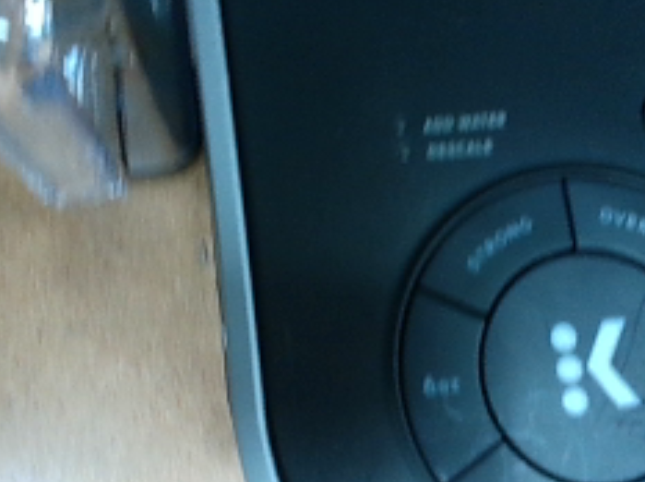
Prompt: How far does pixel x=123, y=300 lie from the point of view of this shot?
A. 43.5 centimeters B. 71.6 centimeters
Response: A

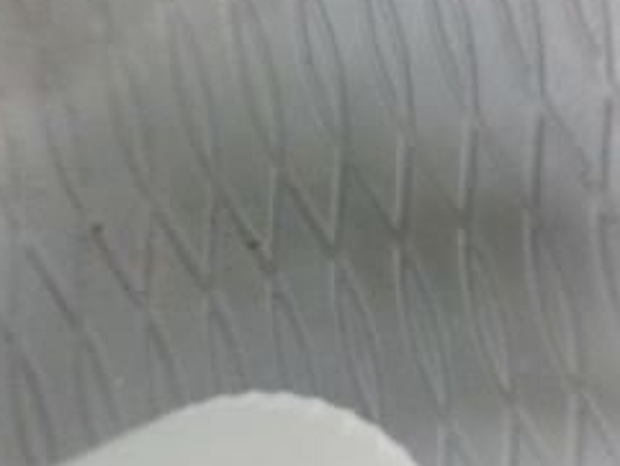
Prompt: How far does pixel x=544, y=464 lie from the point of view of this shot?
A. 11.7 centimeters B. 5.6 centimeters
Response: A

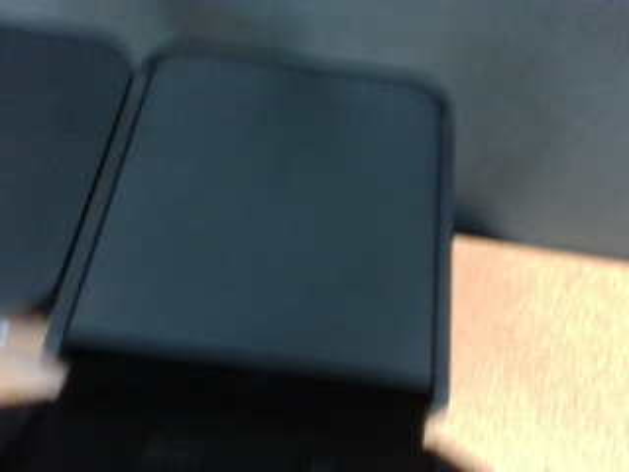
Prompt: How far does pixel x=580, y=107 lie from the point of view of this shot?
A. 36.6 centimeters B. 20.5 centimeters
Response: A

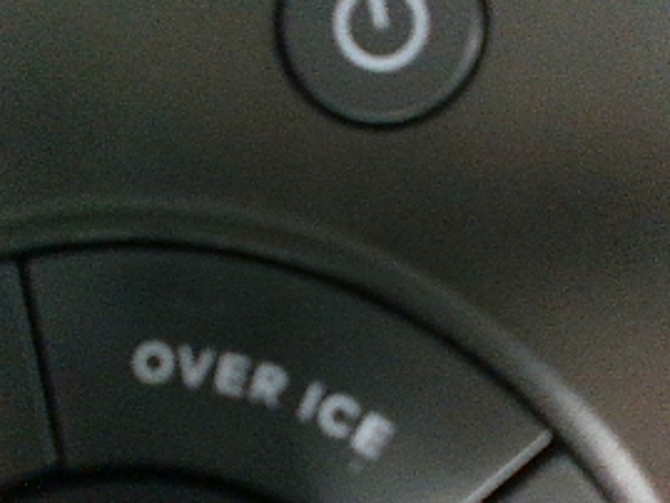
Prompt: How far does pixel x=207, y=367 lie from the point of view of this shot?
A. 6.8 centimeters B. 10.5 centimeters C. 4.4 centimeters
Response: C

